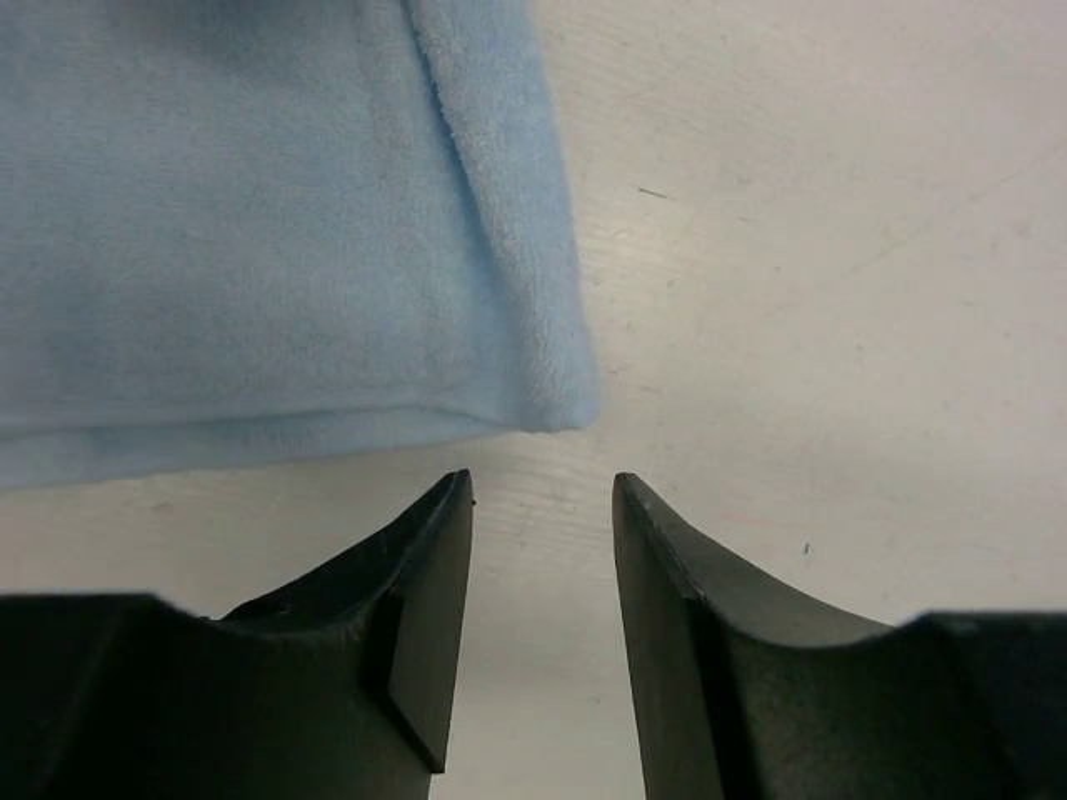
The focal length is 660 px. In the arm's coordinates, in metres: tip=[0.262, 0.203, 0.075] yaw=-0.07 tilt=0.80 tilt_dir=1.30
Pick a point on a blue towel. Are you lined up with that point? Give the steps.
Blue towel: at (287, 240)
Spot straight below the gripper: (502, 446)
Error right in the picture: about -0.064 m
Error up in the picture: about 0.064 m
Picture right, in the arm's axes = (cos(yaw), sin(yaw)) = (cos(-0.07), sin(-0.07)) = (0.998, -0.070)
Picture up, in the arm's axes = (-sin(yaw), cos(yaw)) = (0.070, 0.998)
Move = error right * picture right + error up * picture up = -0.064 * (0.998, -0.070) + 0.064 * (0.070, 0.998) = (-0.059, 0.068) m
Goal = tip + move = (0.262, 0.203) + (-0.059, 0.068) = (0.203, 0.271) m
Length of the move = sqrt((-0.059)^2 + 0.068^2) = 0.090 m
Lined up (within 0.02 m)? 0.090 >= 0.02, so no
